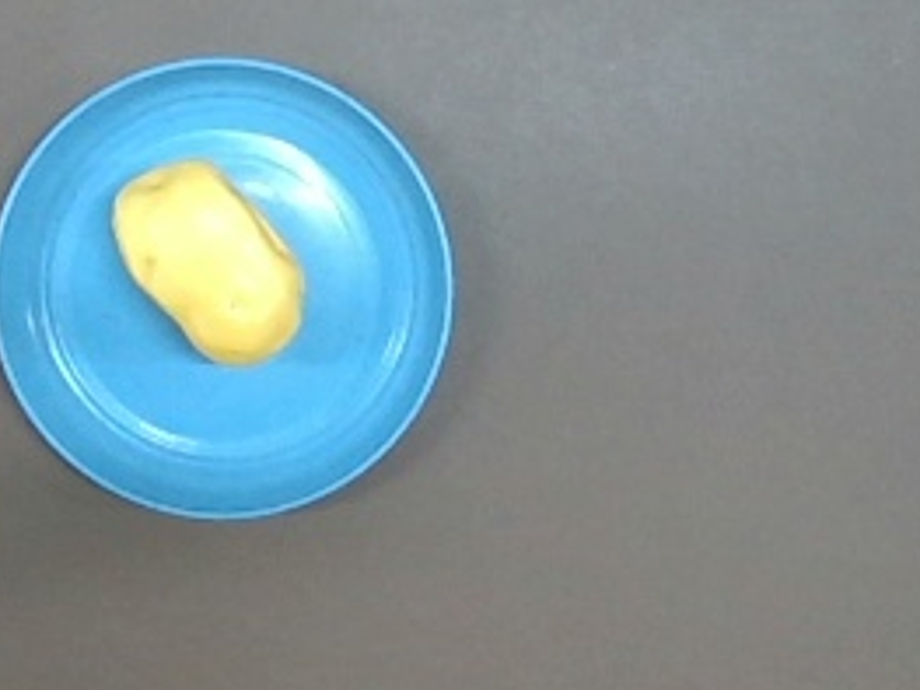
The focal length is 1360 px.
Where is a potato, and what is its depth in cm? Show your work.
Location: (208, 267)
Edge pixels: (134, 176), (286, 346)
Apparent size = sqrt((286 - 134)^2 + (346 - 176)^2) = 228 px
Actual size ≈ 9.3 cm
Depth = focal length * actual size / apparent size = 1360 * 9.3 / 228 = 55.5 cm
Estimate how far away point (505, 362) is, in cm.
60.6
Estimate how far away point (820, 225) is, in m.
0.61
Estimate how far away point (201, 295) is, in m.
0.54
